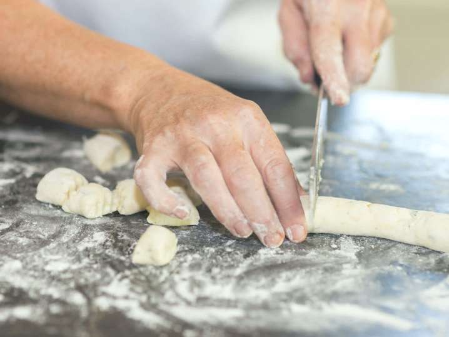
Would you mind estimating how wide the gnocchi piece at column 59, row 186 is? Somewhere near 0.020 metres.
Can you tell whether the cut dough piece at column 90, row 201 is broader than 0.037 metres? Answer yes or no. no
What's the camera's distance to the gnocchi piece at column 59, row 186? It's about 0.531 metres away.
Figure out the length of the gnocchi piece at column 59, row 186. Around 0.030 metres, longest side.
